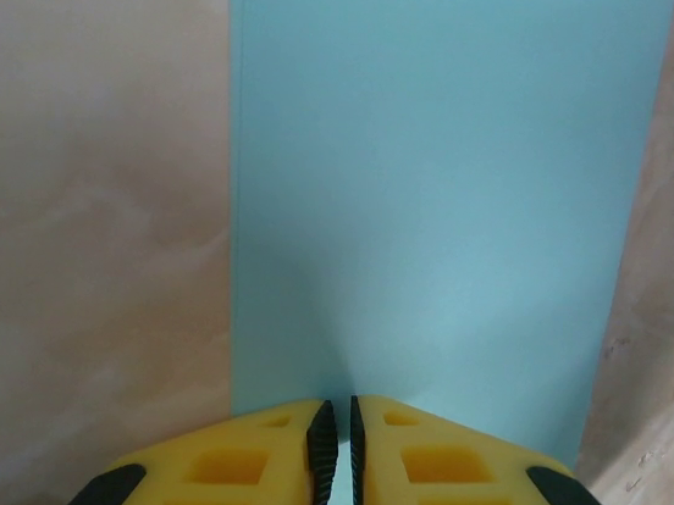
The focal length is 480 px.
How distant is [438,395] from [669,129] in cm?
9.9

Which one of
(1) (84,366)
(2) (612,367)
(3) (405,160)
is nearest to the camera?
(1) (84,366)

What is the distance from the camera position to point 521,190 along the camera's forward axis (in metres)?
0.11

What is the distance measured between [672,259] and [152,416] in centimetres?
16.1

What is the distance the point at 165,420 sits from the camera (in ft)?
0.24

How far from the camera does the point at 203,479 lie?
0.07 meters

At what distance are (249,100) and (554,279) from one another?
0.09m

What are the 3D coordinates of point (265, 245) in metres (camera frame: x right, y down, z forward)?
(-0.011, -0.001, 0.076)

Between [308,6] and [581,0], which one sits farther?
[581,0]

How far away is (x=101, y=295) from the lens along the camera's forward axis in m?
0.07

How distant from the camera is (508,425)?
0.424 ft

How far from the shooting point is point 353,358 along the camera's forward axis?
9.3 cm

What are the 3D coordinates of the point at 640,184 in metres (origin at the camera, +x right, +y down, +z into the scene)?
(0.084, -0.019, 0.132)

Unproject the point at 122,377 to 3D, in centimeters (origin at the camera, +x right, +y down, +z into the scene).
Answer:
(-3.1, 1.8, 6.9)

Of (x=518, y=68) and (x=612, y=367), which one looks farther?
(x=612, y=367)

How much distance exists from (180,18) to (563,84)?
3.27 inches

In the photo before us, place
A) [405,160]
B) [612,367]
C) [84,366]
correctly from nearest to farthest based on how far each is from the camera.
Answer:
[84,366] < [405,160] < [612,367]

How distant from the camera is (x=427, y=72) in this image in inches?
3.32

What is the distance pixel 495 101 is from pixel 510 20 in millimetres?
15

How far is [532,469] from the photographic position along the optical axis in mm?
64

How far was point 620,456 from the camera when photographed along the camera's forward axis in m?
0.17

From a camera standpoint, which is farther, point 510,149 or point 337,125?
point 510,149
